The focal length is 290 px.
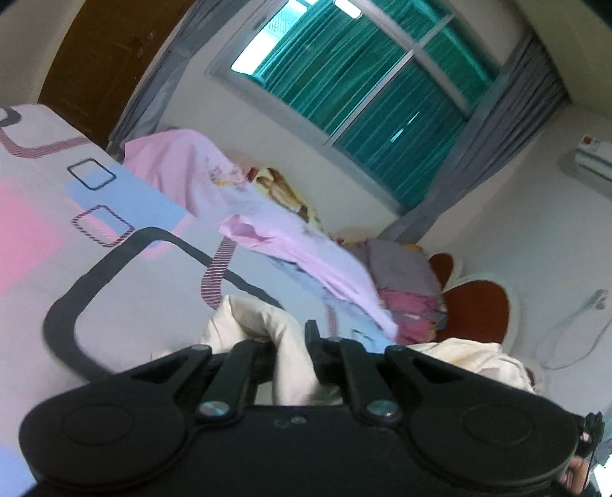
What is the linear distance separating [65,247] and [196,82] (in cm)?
146.9

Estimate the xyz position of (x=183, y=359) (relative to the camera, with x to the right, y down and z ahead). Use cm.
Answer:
(-3.8, 3.3, 8.4)

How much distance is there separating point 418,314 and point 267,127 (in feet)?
4.250

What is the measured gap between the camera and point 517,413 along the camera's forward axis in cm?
4.5

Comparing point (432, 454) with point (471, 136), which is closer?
point (432, 454)

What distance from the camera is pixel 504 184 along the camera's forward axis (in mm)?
1679

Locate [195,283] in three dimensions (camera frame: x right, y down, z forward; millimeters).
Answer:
(-125, 29, 325)

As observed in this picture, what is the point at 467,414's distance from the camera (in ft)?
0.162

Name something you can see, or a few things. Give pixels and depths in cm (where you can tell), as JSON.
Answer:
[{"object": "cream garment", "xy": [263, 325]}, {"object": "green-curtained window", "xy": [375, 75]}, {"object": "patterned bedspread", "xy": [114, 268], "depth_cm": 24.9}, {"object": "pink sheet", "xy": [228, 191], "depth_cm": 72.9}]

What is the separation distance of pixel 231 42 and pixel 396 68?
3.184 ft

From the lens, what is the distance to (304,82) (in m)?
1.390

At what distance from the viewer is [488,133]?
1430 millimetres

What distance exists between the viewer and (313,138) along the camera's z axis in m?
1.535

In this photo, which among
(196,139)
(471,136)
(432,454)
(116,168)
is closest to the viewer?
(432,454)

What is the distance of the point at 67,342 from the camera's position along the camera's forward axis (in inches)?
6.45

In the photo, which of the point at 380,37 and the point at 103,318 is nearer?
the point at 103,318

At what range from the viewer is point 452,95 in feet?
4.711

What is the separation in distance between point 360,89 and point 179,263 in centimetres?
158.1
